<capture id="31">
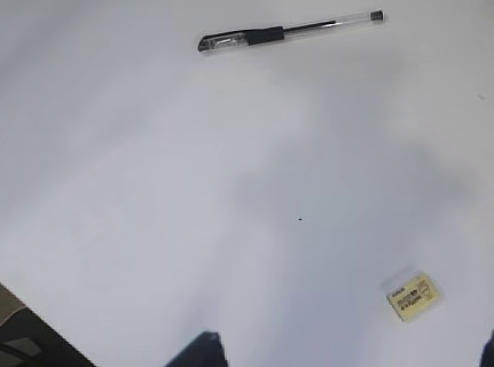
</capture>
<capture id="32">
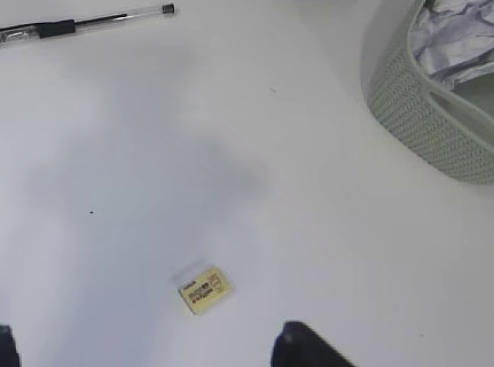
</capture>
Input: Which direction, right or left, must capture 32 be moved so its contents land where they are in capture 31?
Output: Right.
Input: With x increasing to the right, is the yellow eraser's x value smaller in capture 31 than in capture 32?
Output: No.
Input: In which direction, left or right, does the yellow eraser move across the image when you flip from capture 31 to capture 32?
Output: Left.
